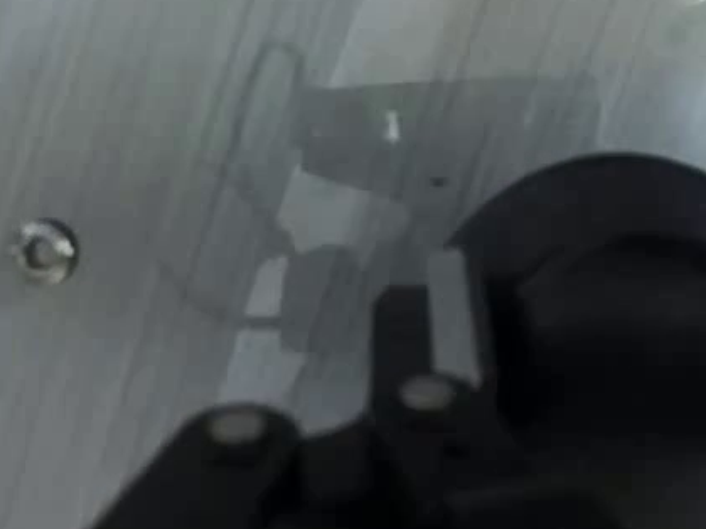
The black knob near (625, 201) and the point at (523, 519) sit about 3.0 in from each other.
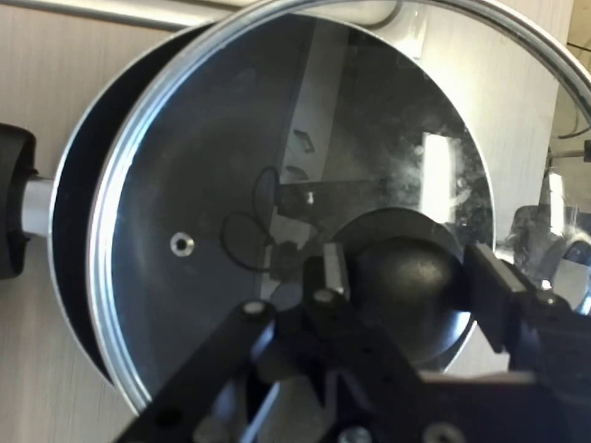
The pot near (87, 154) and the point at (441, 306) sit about 7.8 in from each other.
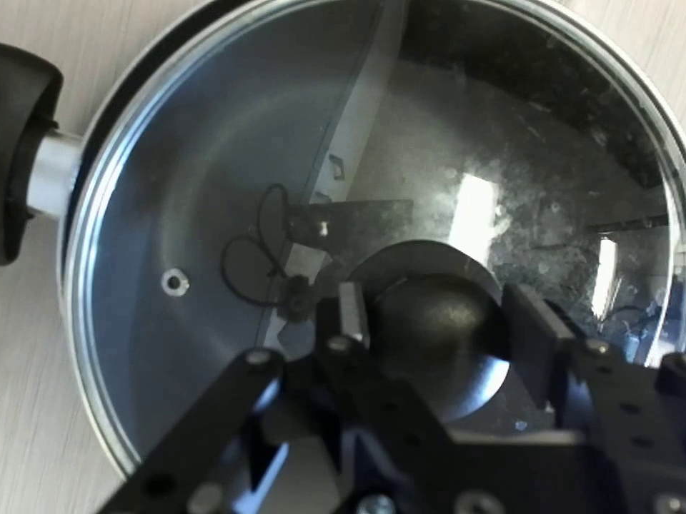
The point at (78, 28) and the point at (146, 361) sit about 7.5 in from each other.
